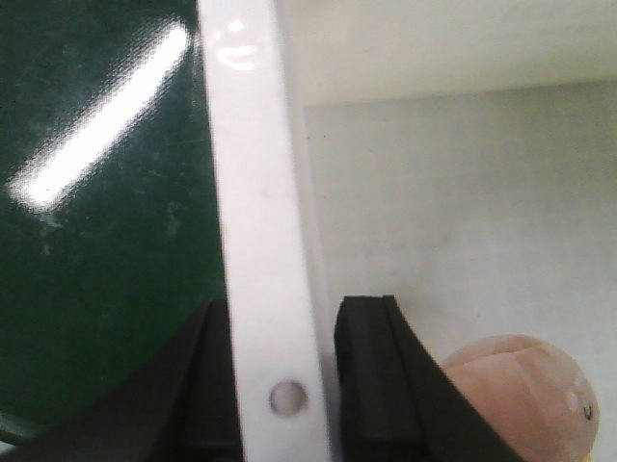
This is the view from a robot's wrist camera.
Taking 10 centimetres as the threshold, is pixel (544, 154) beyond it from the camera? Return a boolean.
True
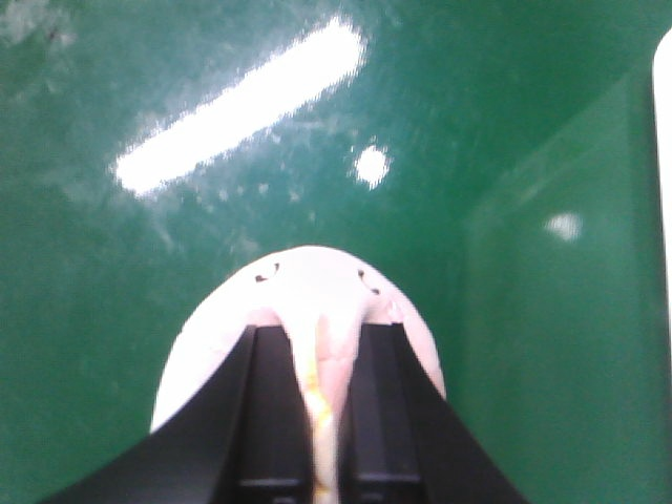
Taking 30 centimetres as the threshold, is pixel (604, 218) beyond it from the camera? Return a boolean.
False
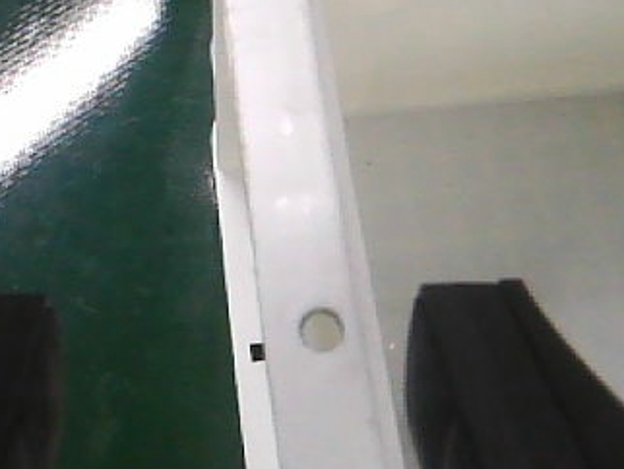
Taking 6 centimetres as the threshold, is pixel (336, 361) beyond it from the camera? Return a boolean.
True
